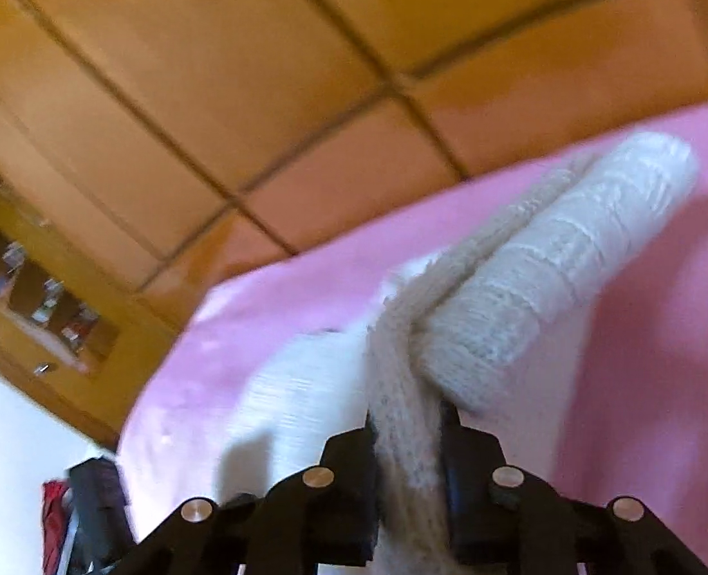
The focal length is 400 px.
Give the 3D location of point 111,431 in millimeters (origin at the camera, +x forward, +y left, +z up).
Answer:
(1895, 1449, -804)

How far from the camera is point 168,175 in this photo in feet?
2.220

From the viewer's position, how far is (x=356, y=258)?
569 mm

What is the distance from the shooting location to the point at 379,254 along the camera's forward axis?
0.531 meters

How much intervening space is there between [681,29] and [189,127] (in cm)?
69.7

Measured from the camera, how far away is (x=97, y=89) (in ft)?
1.753

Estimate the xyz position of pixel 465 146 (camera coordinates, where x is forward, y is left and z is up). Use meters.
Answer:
(0.481, -0.141, 0.187)

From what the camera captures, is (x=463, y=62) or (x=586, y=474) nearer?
(x=586, y=474)

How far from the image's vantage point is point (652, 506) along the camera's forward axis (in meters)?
0.144

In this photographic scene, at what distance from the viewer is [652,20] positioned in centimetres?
25.8

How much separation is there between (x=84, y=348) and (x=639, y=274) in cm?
247.8

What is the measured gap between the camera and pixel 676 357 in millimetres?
183

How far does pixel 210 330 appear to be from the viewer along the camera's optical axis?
31.34 inches

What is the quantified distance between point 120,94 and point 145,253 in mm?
462

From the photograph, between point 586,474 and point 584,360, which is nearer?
point 586,474

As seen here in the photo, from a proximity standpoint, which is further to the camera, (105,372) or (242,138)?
(105,372)

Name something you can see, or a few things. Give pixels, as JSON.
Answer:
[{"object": "white knitted sweater", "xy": [536, 274]}, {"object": "wooden cabinet", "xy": [21, 287]}]

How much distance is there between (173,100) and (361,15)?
333 millimetres
